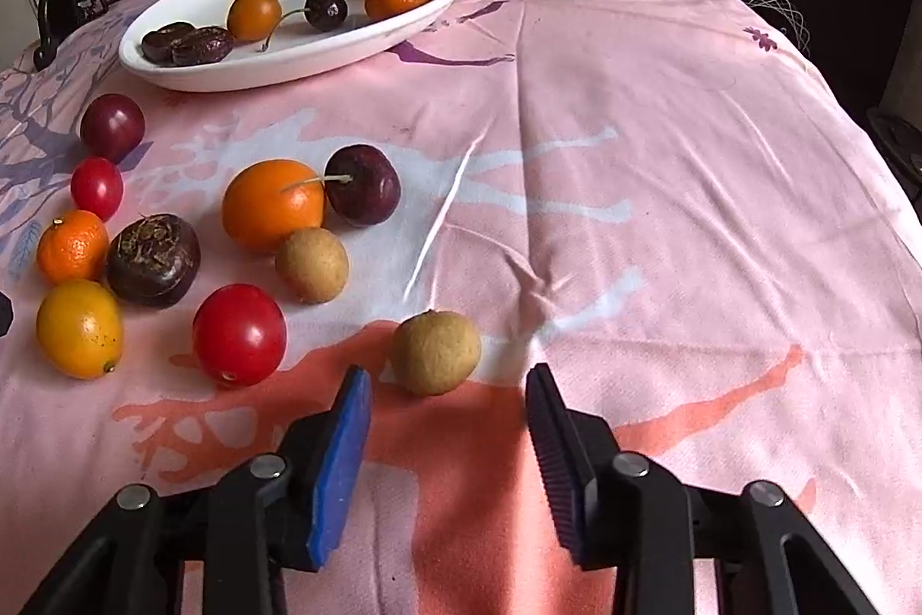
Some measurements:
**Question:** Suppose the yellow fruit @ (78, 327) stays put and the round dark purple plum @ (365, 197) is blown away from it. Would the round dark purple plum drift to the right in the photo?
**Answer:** yes

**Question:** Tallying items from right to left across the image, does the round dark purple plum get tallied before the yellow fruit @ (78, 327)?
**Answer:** yes

